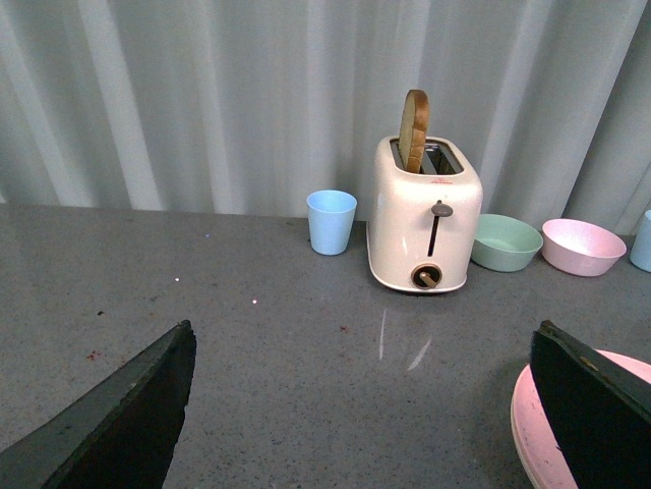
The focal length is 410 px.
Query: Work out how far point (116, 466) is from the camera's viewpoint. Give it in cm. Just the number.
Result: 6.8
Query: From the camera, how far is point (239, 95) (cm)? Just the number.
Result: 65.1
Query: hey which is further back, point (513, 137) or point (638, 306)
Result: point (513, 137)
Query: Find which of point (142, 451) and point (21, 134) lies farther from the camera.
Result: point (21, 134)
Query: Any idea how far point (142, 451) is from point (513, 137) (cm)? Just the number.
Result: 71.6
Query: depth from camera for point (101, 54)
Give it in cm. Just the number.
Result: 60.3
